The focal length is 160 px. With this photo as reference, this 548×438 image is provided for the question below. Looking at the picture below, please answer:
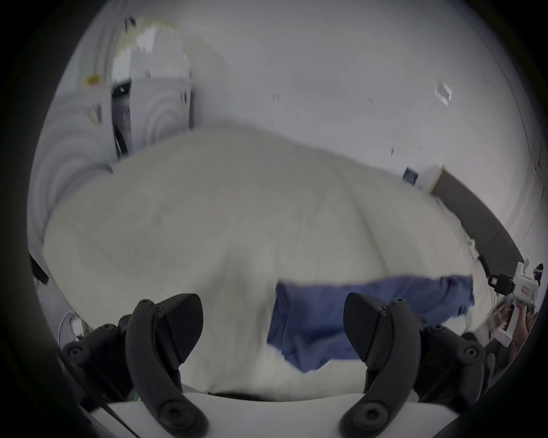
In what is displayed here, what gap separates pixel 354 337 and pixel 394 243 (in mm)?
416

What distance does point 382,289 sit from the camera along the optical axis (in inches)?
9.75

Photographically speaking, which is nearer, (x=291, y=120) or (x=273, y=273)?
(x=273, y=273)

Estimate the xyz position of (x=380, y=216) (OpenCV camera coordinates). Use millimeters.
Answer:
(347, -11, 458)

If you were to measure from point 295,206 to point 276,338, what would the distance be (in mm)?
295

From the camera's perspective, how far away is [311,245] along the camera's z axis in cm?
31.1

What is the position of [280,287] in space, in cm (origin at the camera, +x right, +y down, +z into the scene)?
(1.0, 10.4, 23.5)

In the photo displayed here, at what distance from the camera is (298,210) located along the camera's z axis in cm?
38.5

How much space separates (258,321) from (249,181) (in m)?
0.355

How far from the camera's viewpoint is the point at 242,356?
0.151m

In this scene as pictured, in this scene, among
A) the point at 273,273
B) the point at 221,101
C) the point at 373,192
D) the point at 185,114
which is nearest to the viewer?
the point at 273,273

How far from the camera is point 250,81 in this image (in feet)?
2.793

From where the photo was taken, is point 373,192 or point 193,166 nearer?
point 193,166

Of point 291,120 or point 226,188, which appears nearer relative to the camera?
point 226,188

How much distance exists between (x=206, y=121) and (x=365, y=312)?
141.2 centimetres

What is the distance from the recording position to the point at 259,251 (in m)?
0.278

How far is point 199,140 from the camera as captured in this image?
26.22 inches

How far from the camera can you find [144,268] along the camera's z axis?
201 millimetres

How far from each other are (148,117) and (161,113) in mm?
106

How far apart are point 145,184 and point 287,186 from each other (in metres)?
0.412

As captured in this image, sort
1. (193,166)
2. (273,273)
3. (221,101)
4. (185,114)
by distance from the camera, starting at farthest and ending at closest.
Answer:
(221,101)
(185,114)
(193,166)
(273,273)

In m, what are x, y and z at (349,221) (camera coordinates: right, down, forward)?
(0.198, 0.005, 0.398)

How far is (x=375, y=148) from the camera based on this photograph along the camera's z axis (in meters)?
1.028
